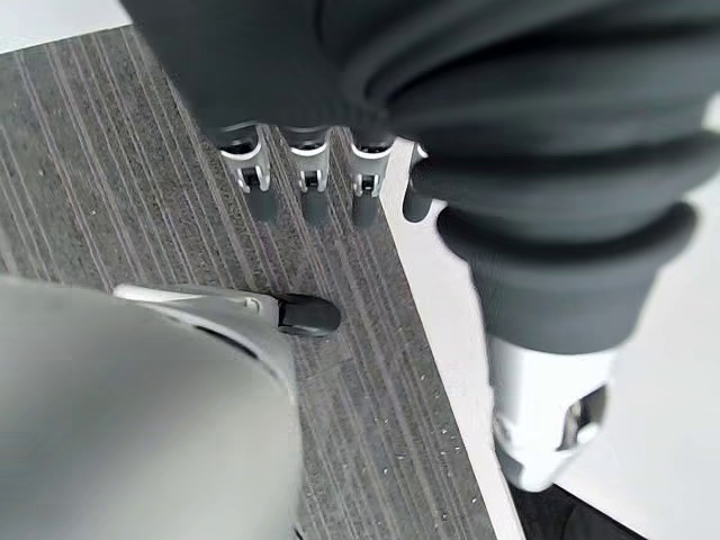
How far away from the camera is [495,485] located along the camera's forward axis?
2.124 ft

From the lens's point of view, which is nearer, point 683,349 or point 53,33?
point 683,349

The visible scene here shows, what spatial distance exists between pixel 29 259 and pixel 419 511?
0.793 meters

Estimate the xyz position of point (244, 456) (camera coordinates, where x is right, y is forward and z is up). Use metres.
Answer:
(-0.037, 0.107, -0.051)

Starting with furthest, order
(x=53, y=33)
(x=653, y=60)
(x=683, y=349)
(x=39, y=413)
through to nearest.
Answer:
(x=53, y=33), (x=683, y=349), (x=39, y=413), (x=653, y=60)

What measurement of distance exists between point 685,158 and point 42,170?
0.767m

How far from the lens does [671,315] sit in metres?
0.252

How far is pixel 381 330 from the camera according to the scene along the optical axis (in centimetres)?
66.6

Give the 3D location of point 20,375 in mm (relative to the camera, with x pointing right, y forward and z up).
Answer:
(-72, 72, -18)

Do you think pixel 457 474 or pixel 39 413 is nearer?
pixel 39 413

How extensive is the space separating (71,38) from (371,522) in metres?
0.976

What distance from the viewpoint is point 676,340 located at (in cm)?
25.4

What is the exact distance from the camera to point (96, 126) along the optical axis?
1.869 feet

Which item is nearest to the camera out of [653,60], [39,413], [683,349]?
[653,60]

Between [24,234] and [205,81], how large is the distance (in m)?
0.686

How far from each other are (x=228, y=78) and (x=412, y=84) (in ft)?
0.124

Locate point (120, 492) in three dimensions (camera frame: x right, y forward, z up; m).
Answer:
(-0.050, 0.071, -0.041)

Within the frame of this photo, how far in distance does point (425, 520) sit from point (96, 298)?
75.3 cm

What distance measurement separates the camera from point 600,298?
0.191 feet

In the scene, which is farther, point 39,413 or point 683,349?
point 683,349

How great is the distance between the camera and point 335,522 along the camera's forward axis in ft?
2.099

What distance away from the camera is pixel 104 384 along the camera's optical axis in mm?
82

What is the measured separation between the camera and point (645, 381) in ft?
0.950
